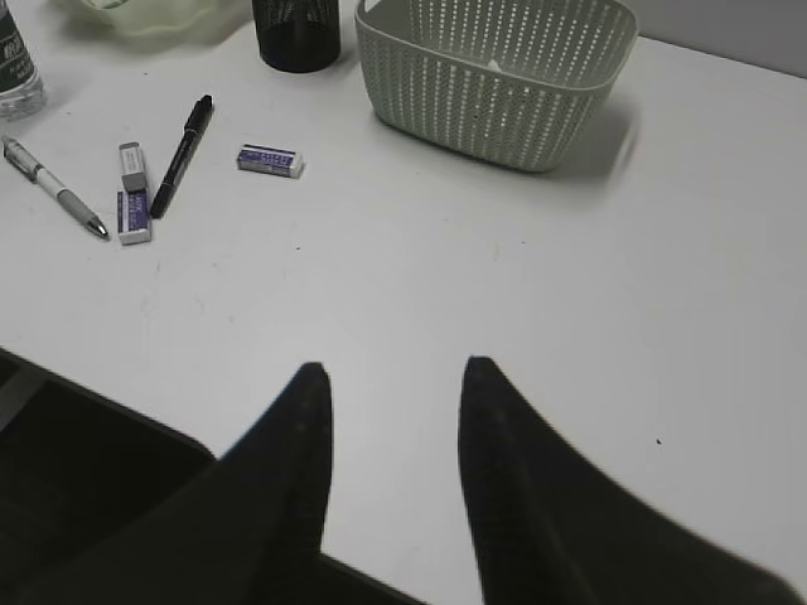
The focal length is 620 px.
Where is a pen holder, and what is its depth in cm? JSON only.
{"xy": [298, 30], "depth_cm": 54.8}
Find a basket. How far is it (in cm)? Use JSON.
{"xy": [497, 81], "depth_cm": 43.3}
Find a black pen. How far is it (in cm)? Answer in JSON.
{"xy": [197, 122], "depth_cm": 50.7}
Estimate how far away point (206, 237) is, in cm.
44.3
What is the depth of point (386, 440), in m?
0.353
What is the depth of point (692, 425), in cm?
36.8
